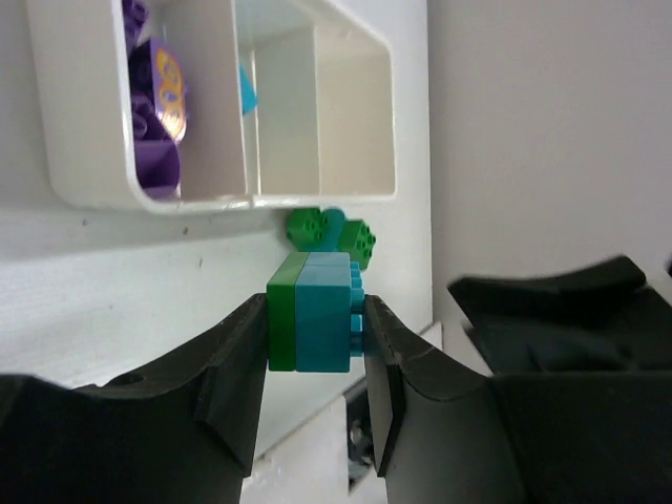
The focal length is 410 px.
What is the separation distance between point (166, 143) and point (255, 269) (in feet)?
0.51

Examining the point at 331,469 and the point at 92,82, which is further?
the point at 331,469

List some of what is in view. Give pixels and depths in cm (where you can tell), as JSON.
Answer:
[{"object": "white three-compartment tray", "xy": [211, 193]}, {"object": "cyan brick", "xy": [312, 299], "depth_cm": 13.9}]

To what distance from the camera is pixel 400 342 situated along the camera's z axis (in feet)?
0.32

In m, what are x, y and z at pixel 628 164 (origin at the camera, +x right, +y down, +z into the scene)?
(0.455, -0.147, 0.638)

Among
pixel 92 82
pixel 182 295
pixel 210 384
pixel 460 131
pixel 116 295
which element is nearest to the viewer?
pixel 210 384

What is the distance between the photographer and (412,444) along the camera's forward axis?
0.193 ft

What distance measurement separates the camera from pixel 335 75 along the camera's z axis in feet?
1.27

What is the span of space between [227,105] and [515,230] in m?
0.62

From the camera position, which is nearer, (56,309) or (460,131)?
(56,309)

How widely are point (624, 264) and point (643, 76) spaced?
0.56m

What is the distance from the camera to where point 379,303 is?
134 millimetres

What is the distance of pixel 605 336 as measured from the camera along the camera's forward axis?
0.21 meters

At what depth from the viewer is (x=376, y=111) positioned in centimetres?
37.8

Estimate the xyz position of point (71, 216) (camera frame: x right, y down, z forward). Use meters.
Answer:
(-0.149, -0.023, 0.227)

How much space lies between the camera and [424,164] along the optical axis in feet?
2.40

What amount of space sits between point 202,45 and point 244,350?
0.736 ft

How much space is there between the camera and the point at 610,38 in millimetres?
632
